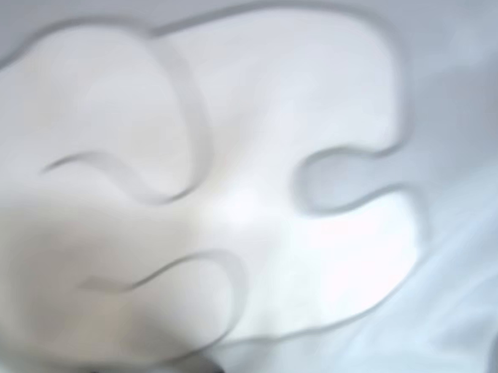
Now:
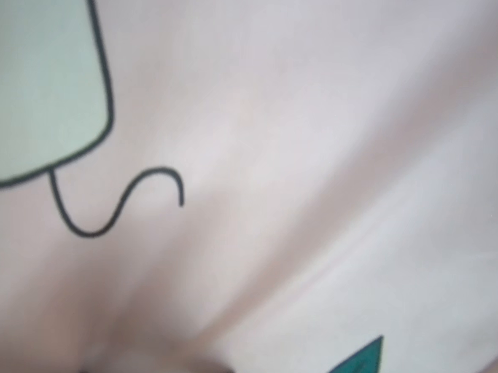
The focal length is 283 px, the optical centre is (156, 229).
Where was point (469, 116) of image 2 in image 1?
out of view
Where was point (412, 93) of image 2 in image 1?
out of view
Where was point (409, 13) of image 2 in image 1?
out of view
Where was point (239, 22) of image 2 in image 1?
out of view
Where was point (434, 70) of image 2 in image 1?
out of view
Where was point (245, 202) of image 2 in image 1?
out of view
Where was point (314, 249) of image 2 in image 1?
out of view
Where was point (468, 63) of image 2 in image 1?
out of view
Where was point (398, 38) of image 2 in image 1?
out of view
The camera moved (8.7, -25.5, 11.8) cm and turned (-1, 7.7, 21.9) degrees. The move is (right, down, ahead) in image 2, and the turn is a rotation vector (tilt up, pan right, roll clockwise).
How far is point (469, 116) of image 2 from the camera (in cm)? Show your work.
Same point in image 1: out of view, so can't triangulate
Estimated depth ~ 6.9 cm
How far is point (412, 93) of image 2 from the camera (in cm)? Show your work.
Same point in image 1: out of view, so can't triangulate
Estimated depth ~ 6.6 cm
